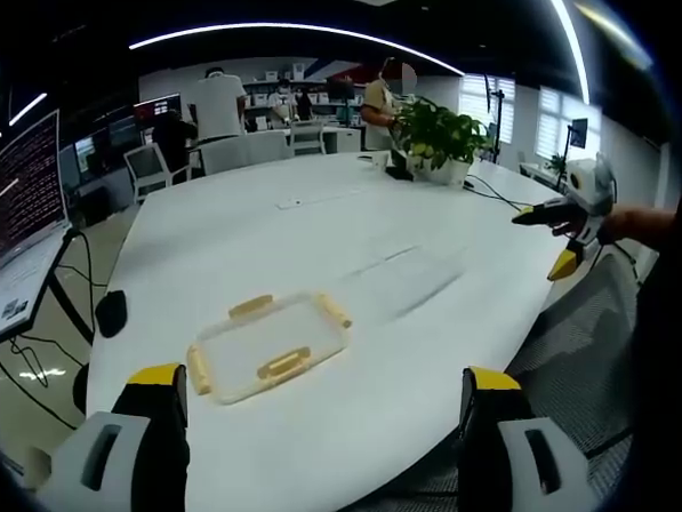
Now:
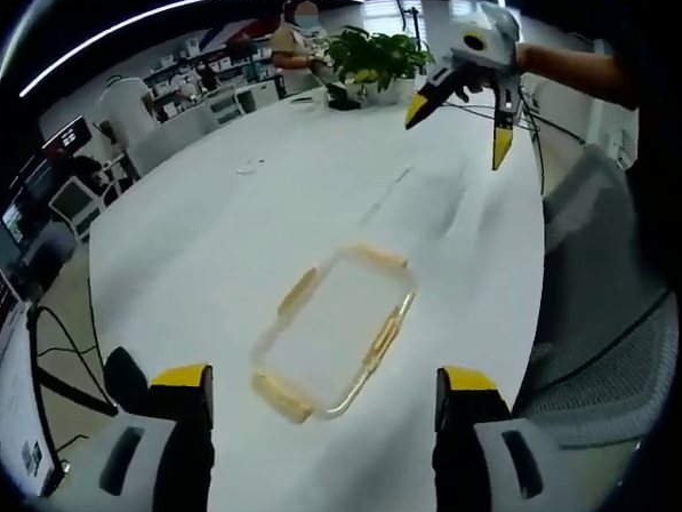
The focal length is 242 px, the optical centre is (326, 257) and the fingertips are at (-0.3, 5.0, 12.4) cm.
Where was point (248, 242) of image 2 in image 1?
[248, 261]
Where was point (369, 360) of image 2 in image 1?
[264, 376]
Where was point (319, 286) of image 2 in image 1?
[273, 313]
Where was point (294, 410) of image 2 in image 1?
[199, 383]
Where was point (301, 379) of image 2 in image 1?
[218, 367]
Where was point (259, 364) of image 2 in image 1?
[199, 343]
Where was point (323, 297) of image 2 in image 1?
[269, 321]
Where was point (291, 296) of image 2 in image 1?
[243, 308]
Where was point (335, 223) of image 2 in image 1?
[317, 272]
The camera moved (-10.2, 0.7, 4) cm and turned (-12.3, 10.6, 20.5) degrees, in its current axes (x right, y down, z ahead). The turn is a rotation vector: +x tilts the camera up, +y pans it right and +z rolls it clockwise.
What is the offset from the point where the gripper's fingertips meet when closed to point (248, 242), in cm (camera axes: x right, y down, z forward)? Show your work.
Same point in image 1: (248, 261)
Lens distortion: small
With the camera's turn undone = (248, 261) rotated by (12.3, -10.6, -20.5) degrees = (192, 246)
Parallax in x = 192 - 248 = -56 px
Pixels from centre = 192 - 326 = -134 px
Depth = (focal length * move right - pixels from centre * move ahead) / parallax = (242 * (-10.2) - (-134) * 4) / (-56) = (-2468.4 - (-536)) / (-56) = -1932.4 / (-56) = 34.5 cm
Right of the camera ≈ -11.5 cm
Down from the camera ≈ -2.2 cm
From the fingertips = (right, down, depth) - fingertips = (-11.5, -2.2, 34.5) - (-0.3, 5.0, 12.4) = (-11.2, -7.2, 22.1) cm
Between the fingers? no
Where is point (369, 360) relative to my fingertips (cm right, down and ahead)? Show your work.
Same point in image 1: (264, 376)
Lens distortion: large, but it mostly cancels out here
With the camera's turn undone = (264, 376) rotated by (12.3, -10.6, -20.5) degrees = (258, 343)
Parallax in x = 258 - 369 = -111 px
Pixels from centre = 258 - 326 = -68 px
Depth = (focal length * move right - pixels from centre * move ahead) / parallax = (242 * (-10.2) - (-68) * 4) / (-111) = (-2468.4 - (-272)) / (-111) = -2196.4 / (-111) = 19.8 cm
Right of the camera ≈ 3.8 cm
Down from the camera ≈ 9.1 cm
From the fingertips = (right, down, depth) - fingertips = (3.8, 9.1, 19.8) - (-0.3, 5.0, 12.4) = (4.1, 4.1, 7.4) cm
Between the fingers? no
